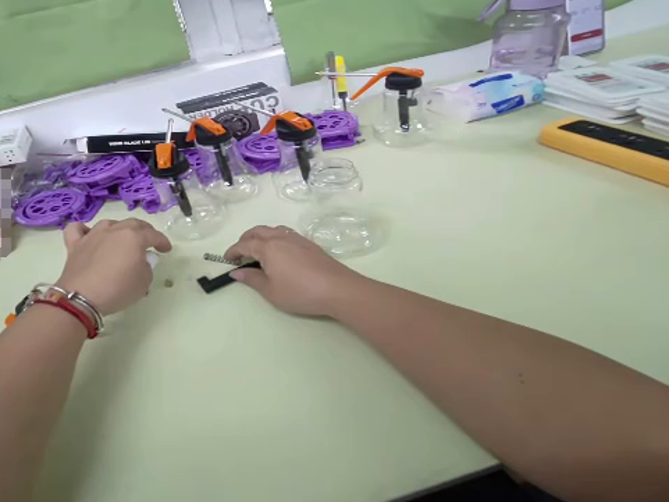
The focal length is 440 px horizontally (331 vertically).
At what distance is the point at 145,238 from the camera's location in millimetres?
358

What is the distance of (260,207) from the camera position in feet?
1.740

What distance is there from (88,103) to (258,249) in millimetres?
429

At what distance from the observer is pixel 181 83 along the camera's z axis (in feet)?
1.970

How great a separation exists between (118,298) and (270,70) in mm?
533

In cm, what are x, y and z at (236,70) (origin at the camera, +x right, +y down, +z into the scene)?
(-13.9, -36.6, 62.7)

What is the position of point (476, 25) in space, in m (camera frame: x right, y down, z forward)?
(0.242, -0.485, 0.720)

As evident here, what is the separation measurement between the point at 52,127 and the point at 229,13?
1.204ft

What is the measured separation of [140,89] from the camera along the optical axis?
58.1 centimetres

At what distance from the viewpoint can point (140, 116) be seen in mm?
584

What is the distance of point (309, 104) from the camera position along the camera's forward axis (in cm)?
69.2

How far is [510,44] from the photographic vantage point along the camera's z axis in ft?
2.308

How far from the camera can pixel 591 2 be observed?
738 millimetres

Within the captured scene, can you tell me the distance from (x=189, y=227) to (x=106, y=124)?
0.922ft

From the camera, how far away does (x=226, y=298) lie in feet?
1.396

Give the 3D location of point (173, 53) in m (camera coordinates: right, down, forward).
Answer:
(-0.227, -0.384, 0.572)

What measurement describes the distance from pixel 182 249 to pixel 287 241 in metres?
0.140
